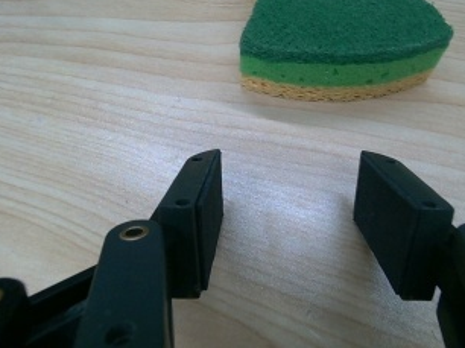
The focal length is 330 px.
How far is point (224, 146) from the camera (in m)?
0.126
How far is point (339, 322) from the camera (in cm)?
9.5
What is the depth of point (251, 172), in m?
0.120
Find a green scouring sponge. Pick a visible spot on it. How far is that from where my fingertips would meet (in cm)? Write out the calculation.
Where the fingertips would meet: at (288, 184), depth ~ 11.2 cm
Green scouring sponge: at (344, 41), depth ~ 11.5 cm
Forward = object depth - fingertip depth = 11.5 - 11.2 = 0.3 cm
Right of the fingertips ~ 2.0 cm
Down from the fingertips ~ -5.0 cm
Total distance = sqrt(forward**2 + right**2 + down**2) = sqrt(0.3**2 + 2.0**2 + (-5.0)**2) = 5.4 cm
